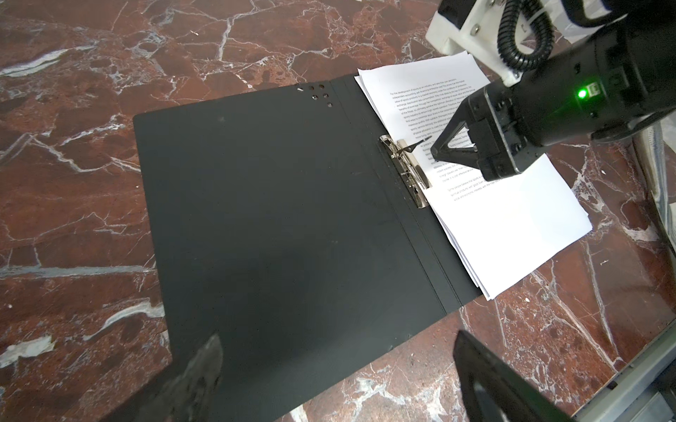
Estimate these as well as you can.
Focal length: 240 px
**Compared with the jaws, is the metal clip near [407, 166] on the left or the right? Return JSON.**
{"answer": "right"}

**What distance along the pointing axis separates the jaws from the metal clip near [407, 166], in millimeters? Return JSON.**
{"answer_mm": 220}

